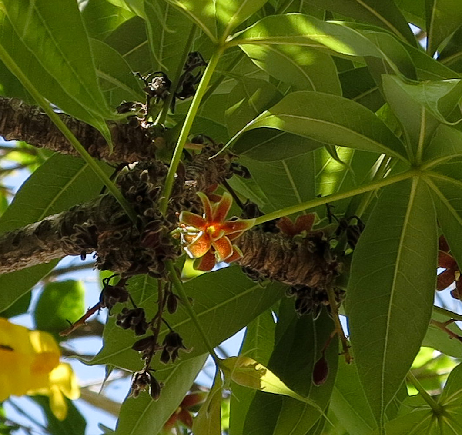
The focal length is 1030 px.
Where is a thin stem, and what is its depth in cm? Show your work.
Pixel: (187, 126)
Endpoints: (161, 211), (216, 47)
Span in the image = sqrt((216 - 161)^2 + (211 - 47)^2) = 173 px
Physical span ≈ 6.0 cm
Distance = focal length * physical span / span in the image = 1030 * 6.0 / 173 = 35.7 cm
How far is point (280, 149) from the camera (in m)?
0.408
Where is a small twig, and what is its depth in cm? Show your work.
Pixel: (339, 325)
Endpoints: (329, 288), (349, 363)
Span in the image = sqrt((349 - 329)^2 + (363 - 288)^2) = 78 px
Physical span ≈ 3.1 cm
Distance = focal length * physical span / span in the image = 1030 * 3.1 / 78 = 40.9 cm
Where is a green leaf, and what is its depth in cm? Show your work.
Pixel: (392, 289)
Endpoints: (379, 424), (406, 182)
Span in the image = sqrt((406 - 379)^2 + (424 - 182)^2) = 244 px
Physical span ≈ 9.2 cm
Distance = focal length * physical span / span in the image = 1030 * 9.2 / 244 = 38.8 cm
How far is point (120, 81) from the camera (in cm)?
43.9
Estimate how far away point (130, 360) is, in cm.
41.7
